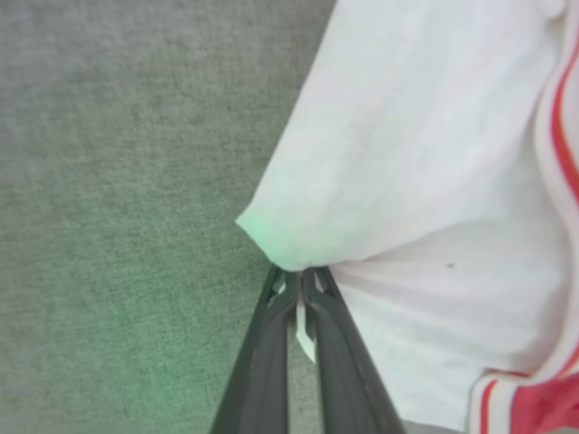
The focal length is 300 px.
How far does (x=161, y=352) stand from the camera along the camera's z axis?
0.10m

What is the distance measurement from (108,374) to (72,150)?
0.07m

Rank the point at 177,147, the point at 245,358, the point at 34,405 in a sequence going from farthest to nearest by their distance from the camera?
1. the point at 34,405
2. the point at 177,147
3. the point at 245,358

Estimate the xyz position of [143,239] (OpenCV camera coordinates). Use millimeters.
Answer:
(-43, 7, 88)

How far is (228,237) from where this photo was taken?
9.0cm

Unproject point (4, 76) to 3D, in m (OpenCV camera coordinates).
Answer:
(-0.074, -0.037, 0.074)

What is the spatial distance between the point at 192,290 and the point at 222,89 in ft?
0.20

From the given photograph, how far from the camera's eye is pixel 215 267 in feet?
0.30

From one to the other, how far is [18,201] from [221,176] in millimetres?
57

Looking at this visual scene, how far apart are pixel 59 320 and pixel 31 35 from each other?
8.2 centimetres

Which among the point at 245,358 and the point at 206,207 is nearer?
the point at 245,358

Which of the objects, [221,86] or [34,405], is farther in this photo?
[34,405]

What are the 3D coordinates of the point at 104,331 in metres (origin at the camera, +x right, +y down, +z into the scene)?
(-0.059, 0.037, 0.096)

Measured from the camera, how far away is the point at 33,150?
8.0 centimetres

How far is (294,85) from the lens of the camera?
0.266ft

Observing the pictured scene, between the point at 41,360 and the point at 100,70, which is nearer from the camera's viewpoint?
the point at 100,70

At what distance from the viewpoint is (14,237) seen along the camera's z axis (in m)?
0.09

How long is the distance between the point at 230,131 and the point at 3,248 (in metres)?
0.07

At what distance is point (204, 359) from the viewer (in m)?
0.10

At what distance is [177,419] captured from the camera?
10.9 centimetres

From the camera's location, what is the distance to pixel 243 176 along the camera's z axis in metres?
0.09

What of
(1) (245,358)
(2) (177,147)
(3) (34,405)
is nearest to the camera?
(1) (245,358)
